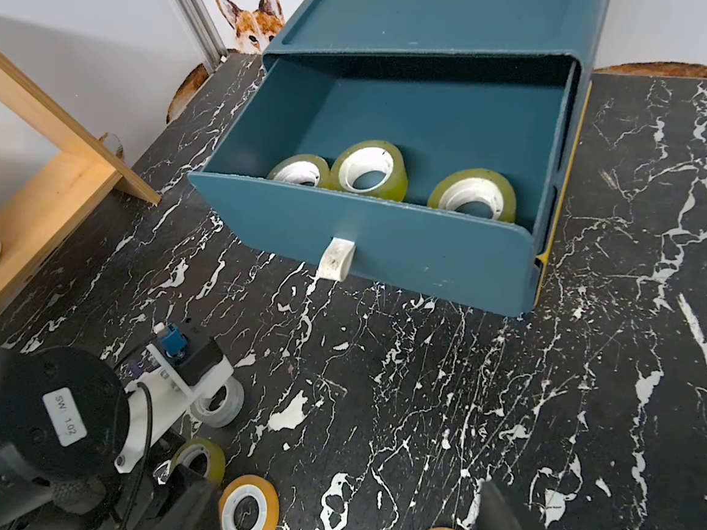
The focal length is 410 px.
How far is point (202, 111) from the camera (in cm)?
70.1
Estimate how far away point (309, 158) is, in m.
0.281
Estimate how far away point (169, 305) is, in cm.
48.7
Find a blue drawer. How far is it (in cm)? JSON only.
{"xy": [384, 252], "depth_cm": 20.9}
